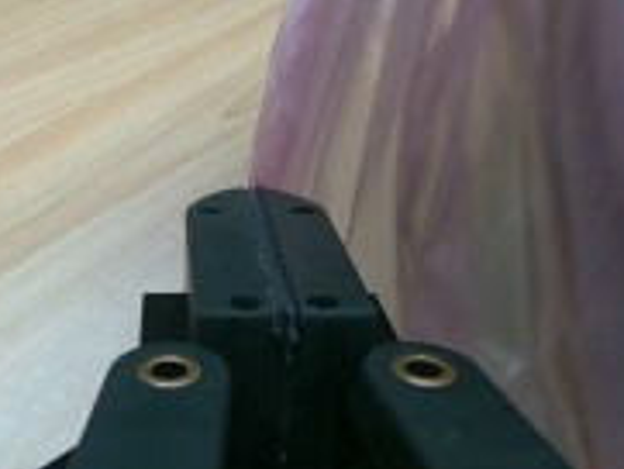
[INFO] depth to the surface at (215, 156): 28.7 centimeters
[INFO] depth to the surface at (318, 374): 8.6 centimeters
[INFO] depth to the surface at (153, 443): 6.3 centimeters
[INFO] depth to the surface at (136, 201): 26.3 centimeters
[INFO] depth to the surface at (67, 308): 22.7 centimeters
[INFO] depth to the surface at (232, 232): 10.6 centimeters
